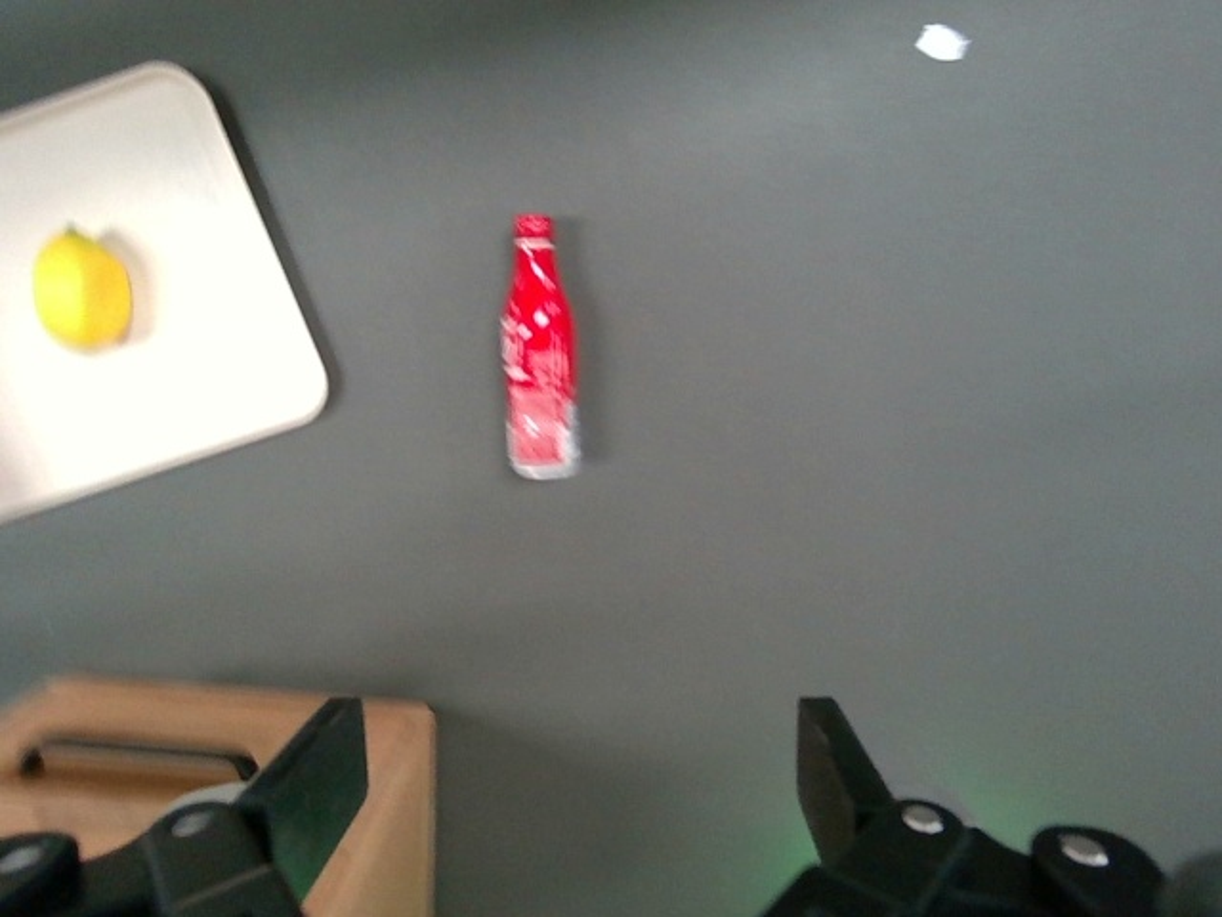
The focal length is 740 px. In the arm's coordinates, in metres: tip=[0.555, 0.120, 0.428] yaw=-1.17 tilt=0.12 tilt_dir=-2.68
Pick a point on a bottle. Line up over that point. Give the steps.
Bottle: at (537, 319)
Where the gripper would land: (604, 388)
Gap right in the picture ≈ -0.047 m
Gap up in the picture ≈ 0.057 m
Picture right, in the arm's axes = (cos(yaw), sin(yaw)) = (cos(-1.17), sin(-1.17)) = (0.390, -0.921)
Picture up, in the arm's axes = (-sin(yaw), cos(yaw)) = (0.921, 0.390)
Move = gap right × picture right + gap up × picture up = -0.047 × (0.390, -0.921) + 0.057 × (0.921, 0.390) = (0.034, 0.066) m
Target = tip + move = (0.555, 0.120) + (0.034, 0.066) = (0.589, 0.186) m
Length of the move = √(0.034² + 0.066²) = 0.074 m
Lined up before the move (within 0.02 m)? 0.074 ≥ 0.02, so no
